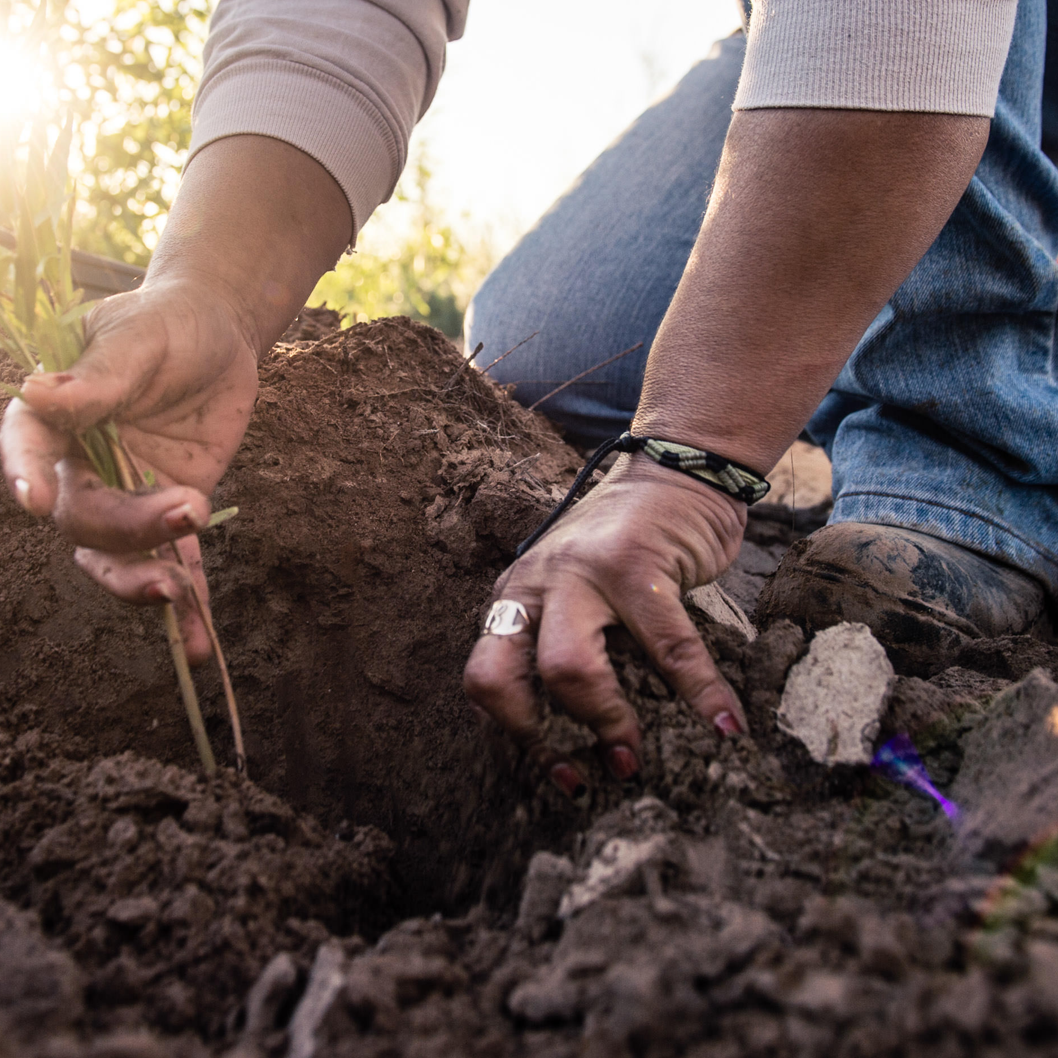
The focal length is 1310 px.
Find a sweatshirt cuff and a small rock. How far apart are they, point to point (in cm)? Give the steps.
Sweatshirt cuff: pixel (880, 41), depth ≈ 45.0 cm
Small rock: pixel (1056, 757), depth ≈ 37.9 cm
Gap across the image ≈ 23.0 cm
Depth gap = 45.0 - 37.9 = 7.1 cm
Distance = √(gap across the image² + depth gap²) = √(23.0² + 7.1²) = 24.1 cm
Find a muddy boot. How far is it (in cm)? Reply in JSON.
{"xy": [902, 592], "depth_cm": 56.1}
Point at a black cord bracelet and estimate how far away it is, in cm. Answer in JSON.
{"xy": [670, 458], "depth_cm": 47.4}
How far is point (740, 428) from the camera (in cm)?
47.6
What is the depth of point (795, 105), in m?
0.461
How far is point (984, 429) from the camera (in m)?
0.645
